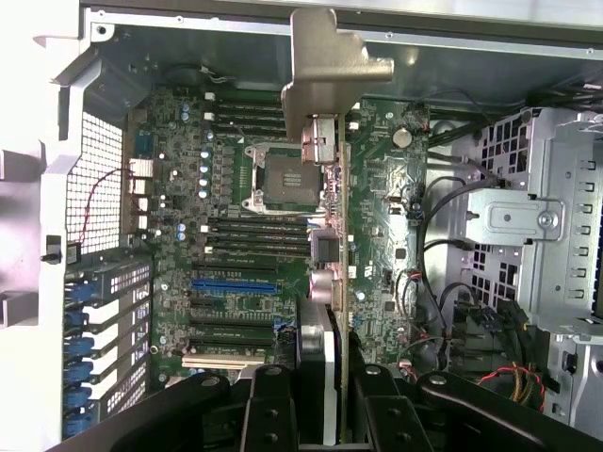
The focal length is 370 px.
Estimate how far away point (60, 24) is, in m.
0.236
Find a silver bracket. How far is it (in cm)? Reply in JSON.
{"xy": [503, 217], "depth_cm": 31.9}
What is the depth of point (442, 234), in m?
0.411
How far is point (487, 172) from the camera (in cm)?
38.3
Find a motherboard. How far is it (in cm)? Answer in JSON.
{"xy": [239, 209], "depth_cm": 39.3}
